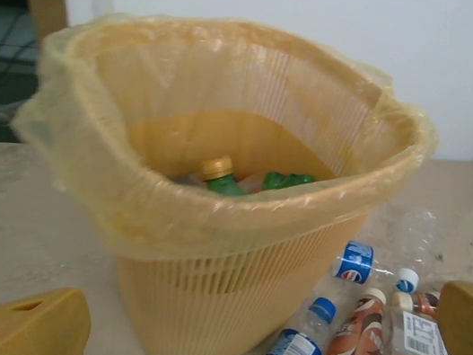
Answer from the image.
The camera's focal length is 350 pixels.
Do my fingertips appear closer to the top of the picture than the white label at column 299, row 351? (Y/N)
Y.
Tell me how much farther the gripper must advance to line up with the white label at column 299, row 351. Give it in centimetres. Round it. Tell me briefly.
18 centimeters along the approach axis.
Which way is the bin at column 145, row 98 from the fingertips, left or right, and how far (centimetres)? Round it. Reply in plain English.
12 centimeters left to line up with the bin at column 145, row 98.
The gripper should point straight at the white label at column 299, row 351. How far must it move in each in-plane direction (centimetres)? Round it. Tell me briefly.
Move 4 centimeters right and 26 centimeters down.
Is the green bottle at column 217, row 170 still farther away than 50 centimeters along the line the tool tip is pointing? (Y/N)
N.
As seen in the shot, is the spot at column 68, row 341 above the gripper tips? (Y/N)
N.
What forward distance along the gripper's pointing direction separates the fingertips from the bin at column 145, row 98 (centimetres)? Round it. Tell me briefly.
Approximately 28 centimeters.
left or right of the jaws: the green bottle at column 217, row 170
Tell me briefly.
I'd say left.
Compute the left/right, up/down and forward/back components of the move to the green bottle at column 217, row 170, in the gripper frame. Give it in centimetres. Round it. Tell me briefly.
You'd move 4 centimeters left, 8 centimeters down and 24 centimeters forward.
